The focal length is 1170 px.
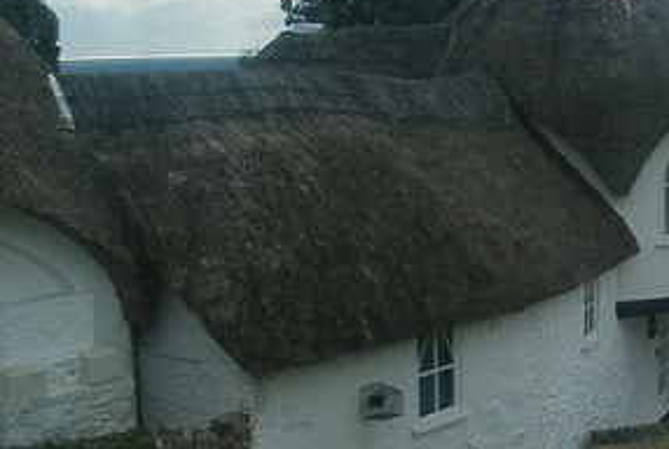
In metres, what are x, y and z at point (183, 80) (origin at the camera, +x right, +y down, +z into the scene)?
(-1.36, -1.31, 10.95)

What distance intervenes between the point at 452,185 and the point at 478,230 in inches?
26.5

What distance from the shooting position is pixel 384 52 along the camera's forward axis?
17056mm

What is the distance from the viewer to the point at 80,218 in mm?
9315

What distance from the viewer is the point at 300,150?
11.1 m

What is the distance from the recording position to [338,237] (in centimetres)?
1048

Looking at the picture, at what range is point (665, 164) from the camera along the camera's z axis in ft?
46.6

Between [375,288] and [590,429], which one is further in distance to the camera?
[590,429]

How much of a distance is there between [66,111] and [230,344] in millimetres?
2402

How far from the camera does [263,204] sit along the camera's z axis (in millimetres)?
10326

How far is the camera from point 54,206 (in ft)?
29.7

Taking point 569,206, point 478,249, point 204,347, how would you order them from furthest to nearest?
point 569,206 → point 478,249 → point 204,347

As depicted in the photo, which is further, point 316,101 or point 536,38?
point 536,38

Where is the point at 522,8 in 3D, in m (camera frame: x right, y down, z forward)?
(2.45, -2.82, 15.09)

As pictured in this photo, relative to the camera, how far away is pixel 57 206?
9.10m

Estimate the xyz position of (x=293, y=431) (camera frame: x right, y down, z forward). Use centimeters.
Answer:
(-33, 173, 985)

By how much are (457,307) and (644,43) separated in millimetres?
5111

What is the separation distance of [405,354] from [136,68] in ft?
12.2

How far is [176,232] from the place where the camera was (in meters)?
9.86

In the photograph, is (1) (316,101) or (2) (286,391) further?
(1) (316,101)

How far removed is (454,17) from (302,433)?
8235mm

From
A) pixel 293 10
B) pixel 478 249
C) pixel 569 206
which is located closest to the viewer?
pixel 478 249

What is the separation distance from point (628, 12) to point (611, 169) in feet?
6.83
